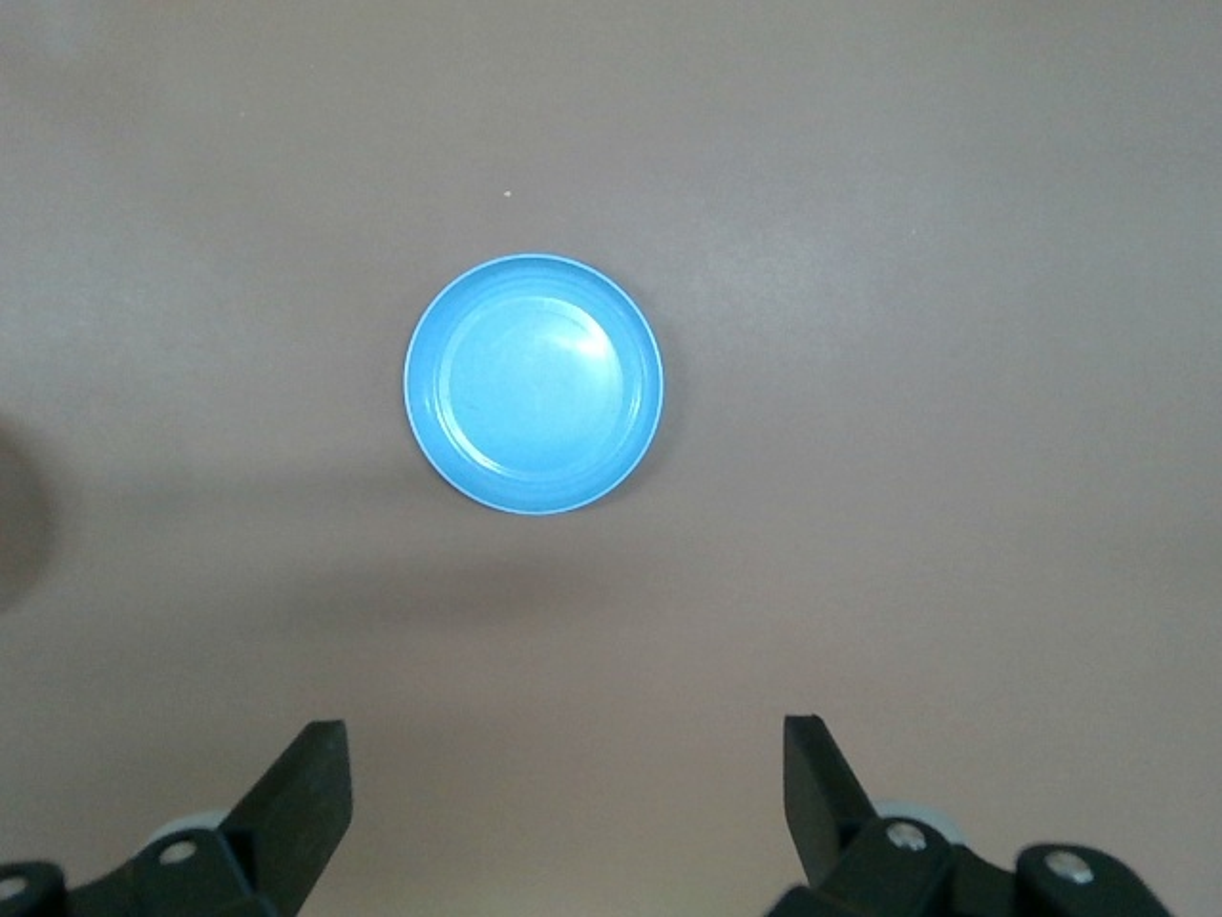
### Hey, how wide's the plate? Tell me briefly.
Close to 198 millimeters.

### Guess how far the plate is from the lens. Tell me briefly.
Roughly 578 millimeters from the viewpoint.

